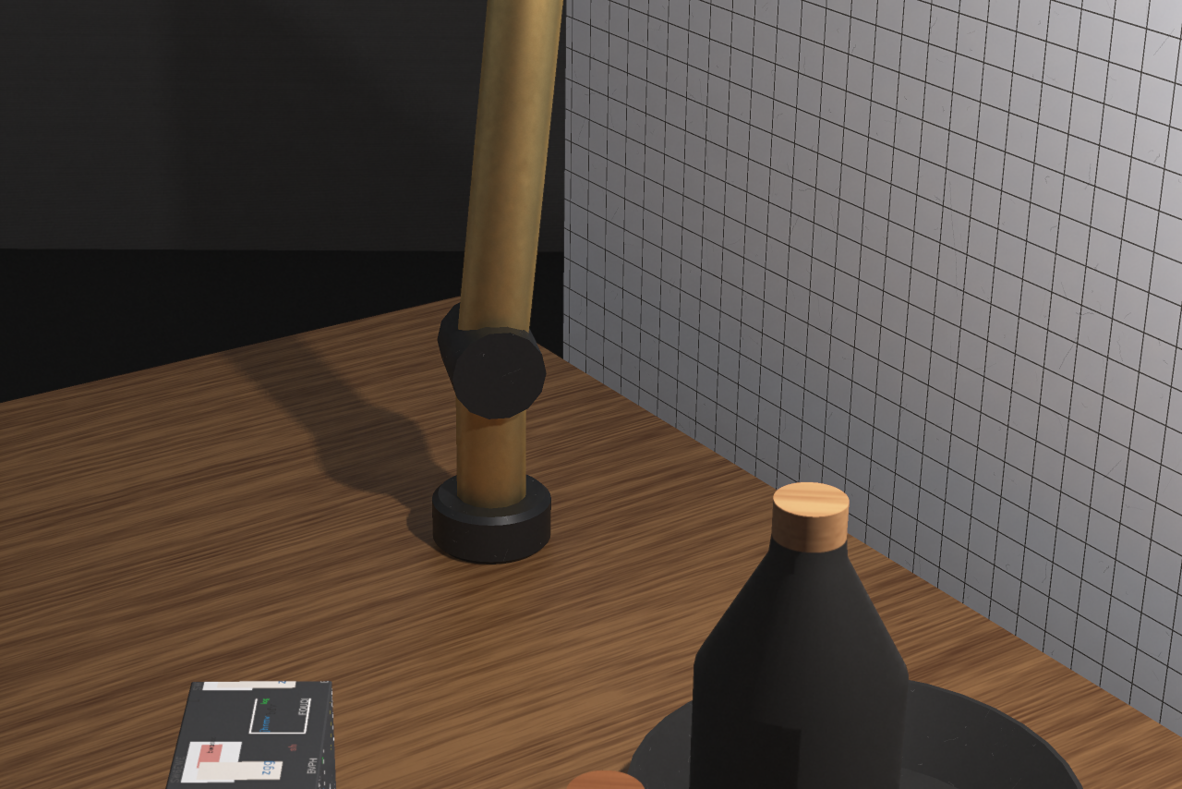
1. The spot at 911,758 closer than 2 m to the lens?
Yes.
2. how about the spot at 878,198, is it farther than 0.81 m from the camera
Yes.
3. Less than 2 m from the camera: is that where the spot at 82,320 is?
No.
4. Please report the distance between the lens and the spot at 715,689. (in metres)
Approx. 0.90 m.
